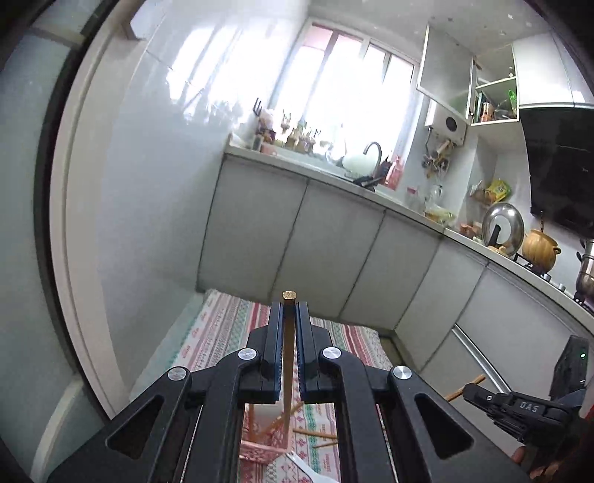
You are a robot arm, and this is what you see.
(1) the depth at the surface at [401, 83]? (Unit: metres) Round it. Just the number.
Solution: 1.38
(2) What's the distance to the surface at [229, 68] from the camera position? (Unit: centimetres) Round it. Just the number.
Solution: 57
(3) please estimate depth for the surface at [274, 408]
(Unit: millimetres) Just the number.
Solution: 278
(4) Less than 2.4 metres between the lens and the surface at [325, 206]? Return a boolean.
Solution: True
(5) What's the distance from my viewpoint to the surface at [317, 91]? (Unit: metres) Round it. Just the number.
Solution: 1.44
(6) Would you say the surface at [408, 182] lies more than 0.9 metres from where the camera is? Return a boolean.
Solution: True
